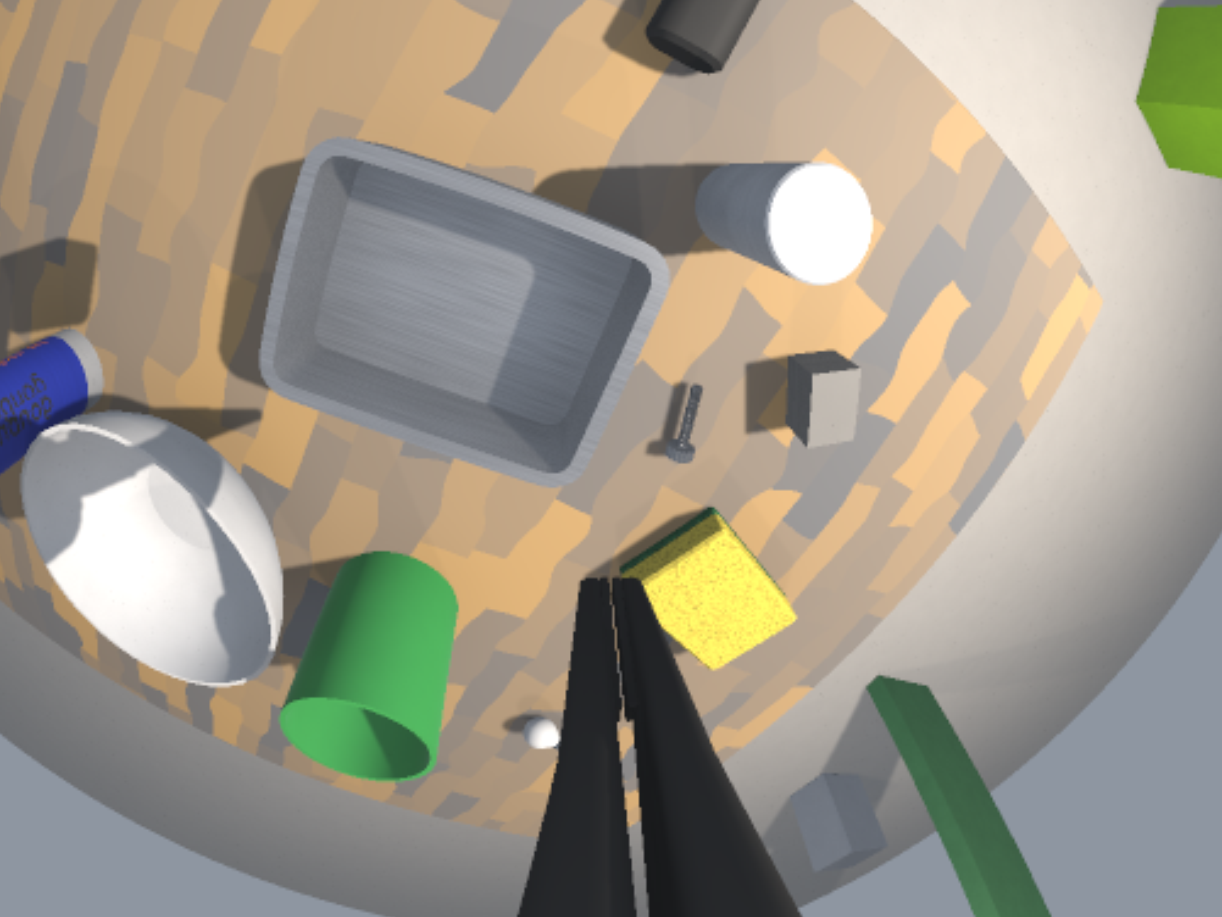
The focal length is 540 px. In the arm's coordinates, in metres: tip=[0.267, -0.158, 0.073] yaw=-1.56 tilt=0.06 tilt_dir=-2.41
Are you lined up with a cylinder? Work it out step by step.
Cylinder: at (789, 218)
Going straight down, the gripper lands at: (570, 352)
Gap right in the picture ≈ 0.061 m
Gap up in the picture ≈ 0.069 m
Picture right, in the arm's axes = (cos(yaw), sin(yaw)) = (cos(-1.56), sin(-1.56)) = (0.011, -1.000)
Picture up, in the arm's axes = (-sin(yaw), cos(yaw)) = (1.000, 0.011)
Move = gap right × picture right + gap up × picture up = 0.061 × (0.011, -1.000) + 0.069 × (1.000, 0.011) = (0.070, -0.060) m
Goal = tip + move = (0.267, -0.158) + (0.070, -0.060) = (0.337, -0.218) m
Distance to move = √(0.070² + (-0.060)²) = 0.092 m
Lined up (within 0.02 m)? 0.092 ≥ 0.02, so no
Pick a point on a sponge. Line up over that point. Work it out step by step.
Sponge: at (711, 591)
Going straight down, the gripper lands at: (570, 352)
Gap right in the picture ≈ 0.079 m
Gap up in the picture ≈ -0.131 m
Picture right, in the arm's axes = (cos(yaw), sin(yaw)) = (cos(-1.56), sin(-1.56)) = (0.011, -1.000)
Picture up, in the arm's axes = (-sin(yaw), cos(yaw)) = (1.000, 0.011)
Move = gap right × picture right + gap up × picture up = 0.079 × (0.011, -1.000) + (-0.131) × (1.000, 0.011) = (-0.130, -0.080) m
Goal = tip + move = (0.267, -0.158) + (-0.130, -0.080) = (0.137, -0.238) m
Distance to move = √((-0.130)² + (-0.080)²) = 0.153 m
Lined up already (within 0.02 m)? 0.153 ≥ 0.02, so no
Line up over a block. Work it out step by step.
Block: at (823, 398)
Going straight down, the gripper lands at: (570, 352)
Gap right in the picture ≈ 0.116 m
Gap up in the picture ≈ -0.013 m
Picture right, in the arm's axes = (cos(yaw), sin(yaw)) = (cos(-1.56), sin(-1.56)) = (0.011, -1.000)
Picture up, in the arm's axes = (-sin(yaw), cos(yaw)) = (1.000, 0.011)
Move = gap right × picture right + gap up × picture up = 0.116 × (0.011, -1.000) + (-0.013) × (1.000, 0.011) = (-0.012, -0.116) m
Goal = tip + move = (0.267, -0.158) + (-0.012, -0.116) = (0.255, -0.274) m
Distance to move = √((-0.012)² + (-0.116)²) = 0.117 m
Lined up already (within 0.02 m)? 0.117 ≥ 0.02, so no
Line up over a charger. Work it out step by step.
Charger: at (706, 10)
Going straight down, the gripper lands at: (570, 352)
Gap right in the picture ≈ 0.050 m
Gap up in the picture ≈ 0.150 m
Picture right, in the arm's axes = (cos(yaw), sin(yaw)) = (cos(-1.56), sin(-1.56)) = (0.011, -1.000)
Picture up, in the arm's axes = (-sin(yaw), cos(yaw)) = (1.000, 0.011)
Move = gap right × picture right + gap up × picture up = 0.050 × (0.011, -1.000) + 0.150 × (1.000, 0.011) = (0.151, -0.048) m
Goal = tip + move = (0.267, -0.158) + (0.151, -0.048) = (0.418, -0.206) m
Distance to move = √(0.151² + (-0.048)²) = 0.158 m
Lined up already (within 0.02 m)? 0.158 ≥ 0.02, so no
